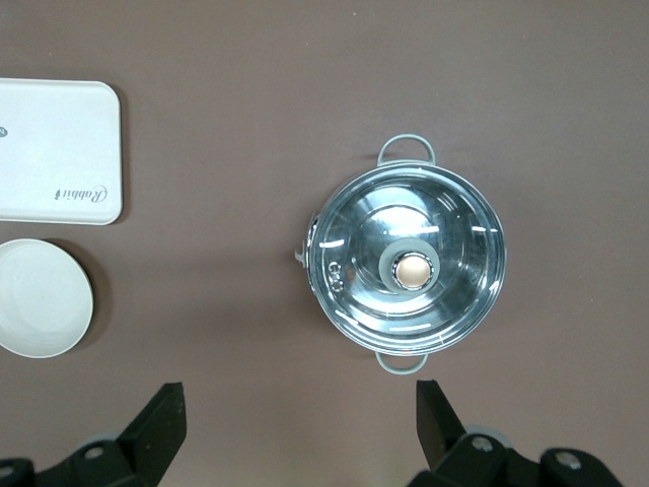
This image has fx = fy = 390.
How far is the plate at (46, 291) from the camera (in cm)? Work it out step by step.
Real span ≈ 19.2 cm
Edge pixels: (46, 242), (46, 357)
Span in pixels = 357 - 242 = 115 px
Distance = focal length * real span / span in pixels = 390 * 19.2 / 115 = 65.1 cm
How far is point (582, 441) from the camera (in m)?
0.639
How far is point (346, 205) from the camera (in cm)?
51.6
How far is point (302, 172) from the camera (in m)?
0.610
